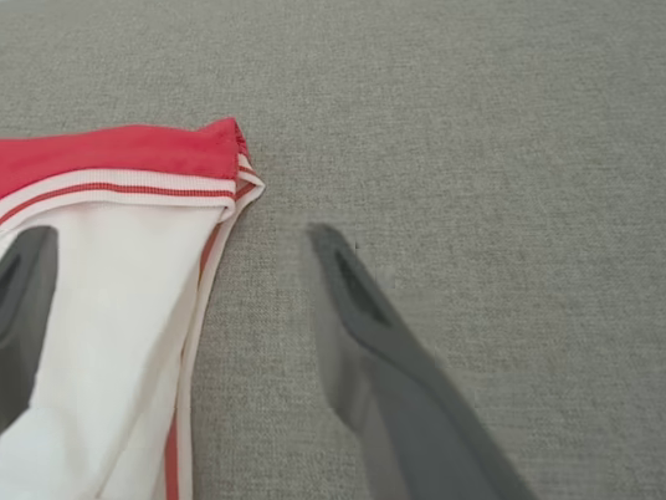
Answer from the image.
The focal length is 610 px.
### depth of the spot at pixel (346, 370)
84 millimetres

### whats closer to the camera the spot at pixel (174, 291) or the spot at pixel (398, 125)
the spot at pixel (174, 291)

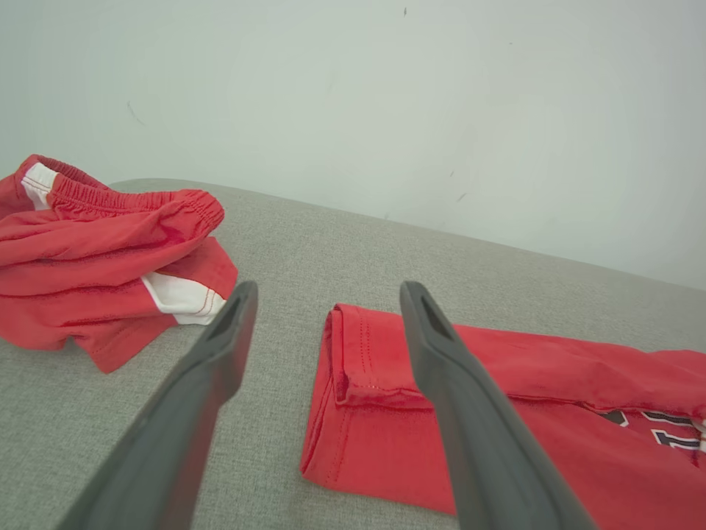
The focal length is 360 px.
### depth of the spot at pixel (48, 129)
543 millimetres

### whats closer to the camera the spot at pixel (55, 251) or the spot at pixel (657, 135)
the spot at pixel (55, 251)

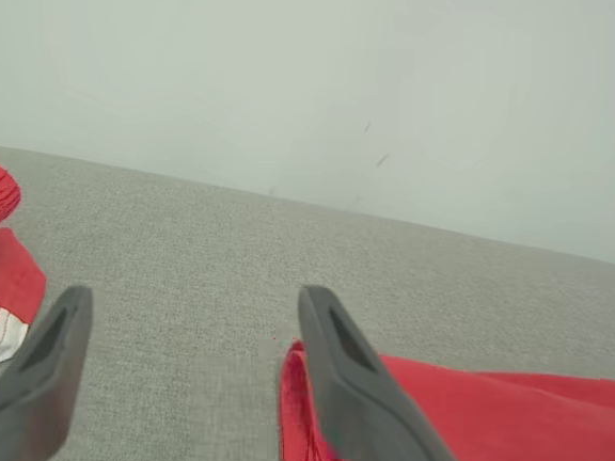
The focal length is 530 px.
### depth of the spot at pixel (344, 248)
395 millimetres

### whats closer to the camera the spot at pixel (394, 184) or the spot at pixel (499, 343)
the spot at pixel (499, 343)

